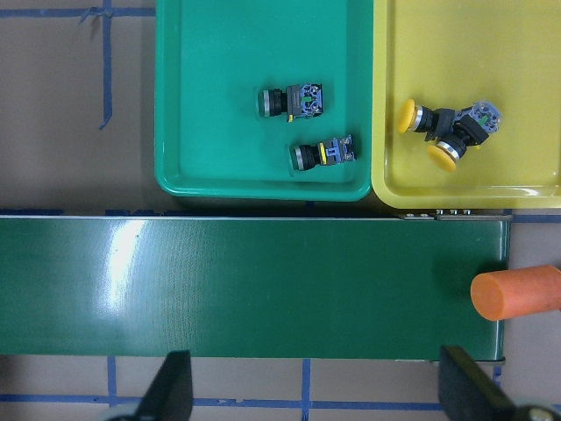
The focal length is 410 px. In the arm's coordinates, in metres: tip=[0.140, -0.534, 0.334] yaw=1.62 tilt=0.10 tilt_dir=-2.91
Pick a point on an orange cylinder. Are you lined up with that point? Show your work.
Orange cylinder: pixel (503, 294)
Going straight down, the gripper lands at: (299, 261)
Gap right in the image ≈ 0.200 m
Gap up in the image ≈ -0.034 m
Image right, in the arm's axes = (cos(yaw), sin(yaw)) = (cos(1.62), sin(1.62)) = (-0.049, 0.999)
Image up, in the arm's axes = (-sin(yaw), cos(yaw)) = (-0.999, -0.049)
Move = gap right × image right + gap up × image up = 0.200 × (-0.049, 0.999) + (-0.034) × (-0.999, -0.049) = (0.024, 0.201) m
Target = tip + move = (0.140, -0.534) + (0.024, 0.201) = (0.164, -0.333) m
Distance to move = √(0.024² + 0.201²) = 0.202 m
Lined up (within 0.02 m)? 0.202 ≥ 0.02, so no
